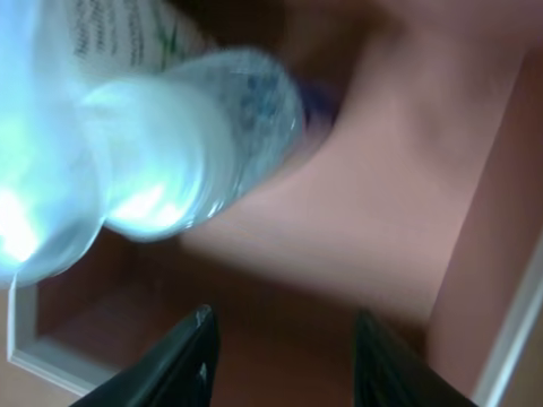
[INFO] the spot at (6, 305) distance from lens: 0.294 m
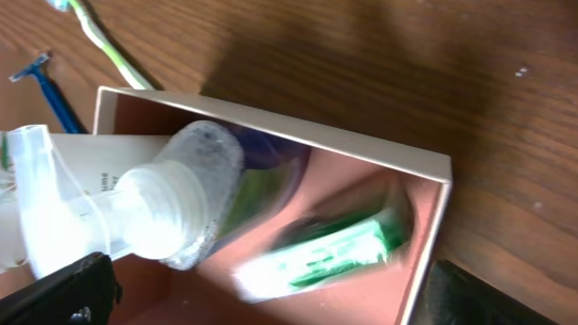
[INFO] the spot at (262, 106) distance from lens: 0.254 m
